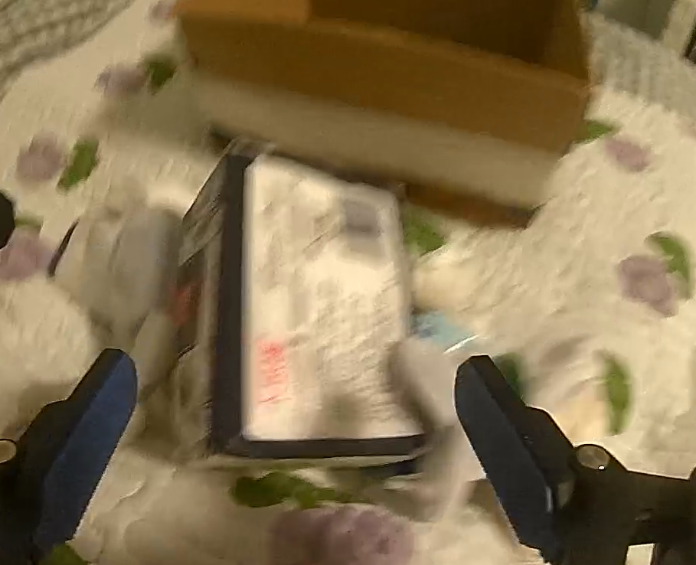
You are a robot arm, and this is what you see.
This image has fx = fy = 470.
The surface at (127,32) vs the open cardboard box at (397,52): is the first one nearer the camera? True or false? False
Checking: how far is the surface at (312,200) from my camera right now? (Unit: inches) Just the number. 6.9
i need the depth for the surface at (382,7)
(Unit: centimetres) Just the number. 34.4
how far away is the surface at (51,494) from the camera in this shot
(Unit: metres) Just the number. 0.063
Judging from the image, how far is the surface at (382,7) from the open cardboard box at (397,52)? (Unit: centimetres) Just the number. 19.8
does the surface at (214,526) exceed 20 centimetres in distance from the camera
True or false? False
